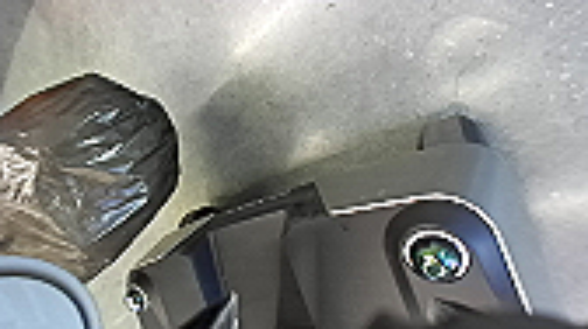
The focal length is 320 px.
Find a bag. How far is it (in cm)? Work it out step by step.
Position in the image: (113, 166)
Edges: (89, 75), (89, 278)
Size in the image = 278 - 75 = 203 px
Real size ≈ 30.8 cm
Distance from the camera = focal length * real size / size in the image = 320 * 30.8 / 203 = 48.6 cm
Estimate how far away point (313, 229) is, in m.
0.371
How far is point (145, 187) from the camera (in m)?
0.483
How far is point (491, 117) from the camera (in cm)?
48.1
